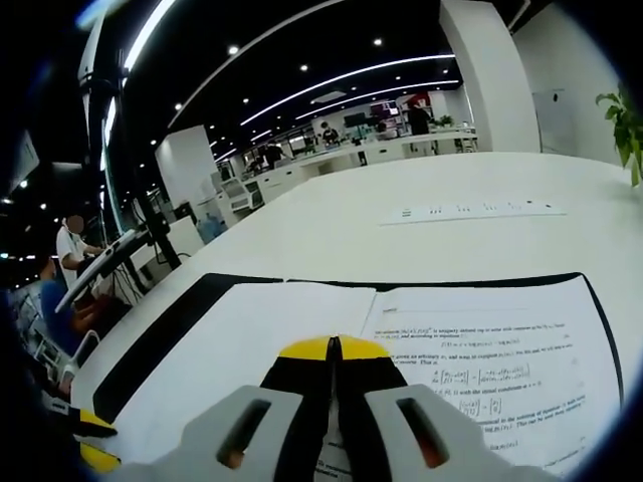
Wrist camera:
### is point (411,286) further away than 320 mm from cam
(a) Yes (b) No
b

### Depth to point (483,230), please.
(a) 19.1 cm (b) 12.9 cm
a

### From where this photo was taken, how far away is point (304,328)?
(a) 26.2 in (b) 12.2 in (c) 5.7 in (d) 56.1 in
c

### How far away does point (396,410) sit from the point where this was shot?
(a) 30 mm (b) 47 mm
b

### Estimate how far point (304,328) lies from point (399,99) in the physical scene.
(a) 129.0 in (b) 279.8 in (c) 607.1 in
b

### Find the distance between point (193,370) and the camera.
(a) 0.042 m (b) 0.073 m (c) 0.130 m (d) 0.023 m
c

